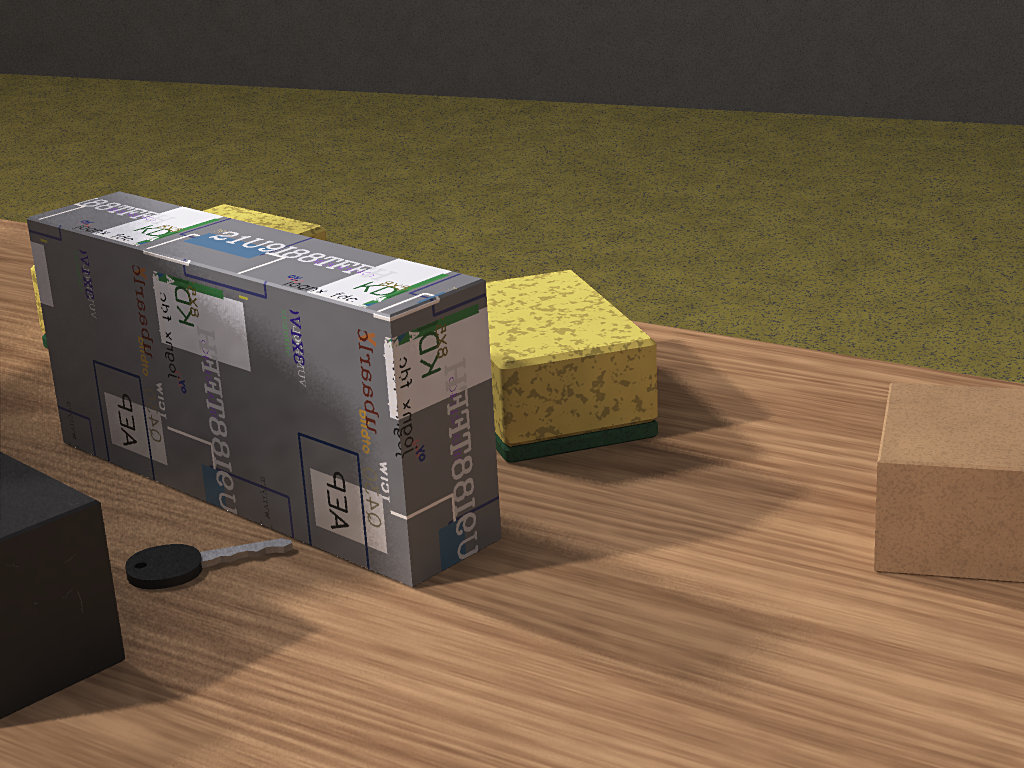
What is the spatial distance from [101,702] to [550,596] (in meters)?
0.14

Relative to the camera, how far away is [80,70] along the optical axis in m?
4.43

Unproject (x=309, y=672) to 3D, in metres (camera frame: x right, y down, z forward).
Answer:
(-0.058, 0.082, 0.483)

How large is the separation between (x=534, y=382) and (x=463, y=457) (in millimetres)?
77

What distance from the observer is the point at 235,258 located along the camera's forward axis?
21.74 inches

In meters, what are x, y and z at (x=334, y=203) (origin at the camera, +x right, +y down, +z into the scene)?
(-0.333, -0.338, 3.177)

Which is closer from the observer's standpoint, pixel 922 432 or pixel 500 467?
pixel 922 432

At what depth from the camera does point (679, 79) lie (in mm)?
3733

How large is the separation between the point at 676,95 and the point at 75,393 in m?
3.23

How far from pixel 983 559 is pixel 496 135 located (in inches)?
124.36

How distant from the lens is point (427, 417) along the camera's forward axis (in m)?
0.51

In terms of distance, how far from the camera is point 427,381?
1.673 feet

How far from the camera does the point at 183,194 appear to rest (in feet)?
10.81

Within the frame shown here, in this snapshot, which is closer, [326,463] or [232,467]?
[326,463]

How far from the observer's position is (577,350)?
0.60 metres

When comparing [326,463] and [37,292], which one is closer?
[326,463]

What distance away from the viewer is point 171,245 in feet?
1.87
